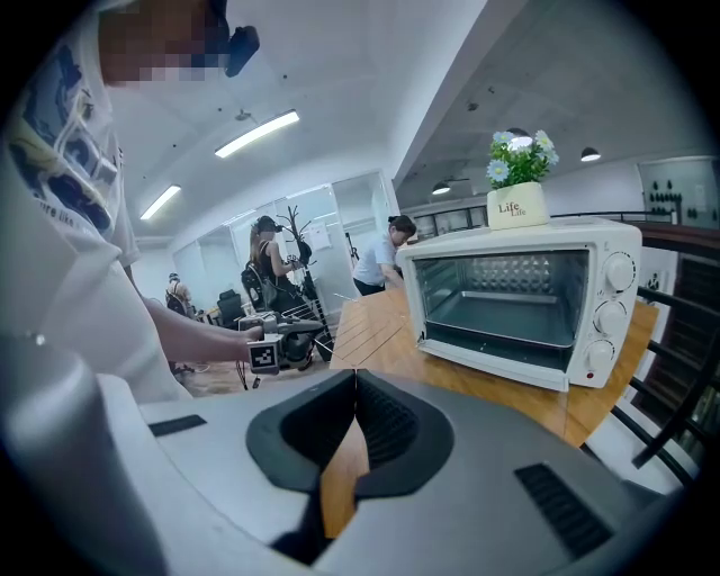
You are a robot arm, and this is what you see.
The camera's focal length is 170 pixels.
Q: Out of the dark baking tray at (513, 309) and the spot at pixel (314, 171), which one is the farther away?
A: the spot at pixel (314, 171)
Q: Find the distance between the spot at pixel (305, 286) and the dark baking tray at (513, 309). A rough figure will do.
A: 191 centimeters
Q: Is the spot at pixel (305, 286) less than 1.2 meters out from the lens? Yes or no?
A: no
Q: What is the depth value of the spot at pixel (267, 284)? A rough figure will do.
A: 159 centimeters
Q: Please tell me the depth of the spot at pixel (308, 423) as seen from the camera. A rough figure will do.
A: 6 centimeters
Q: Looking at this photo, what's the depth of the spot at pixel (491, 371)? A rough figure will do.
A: 26 centimeters
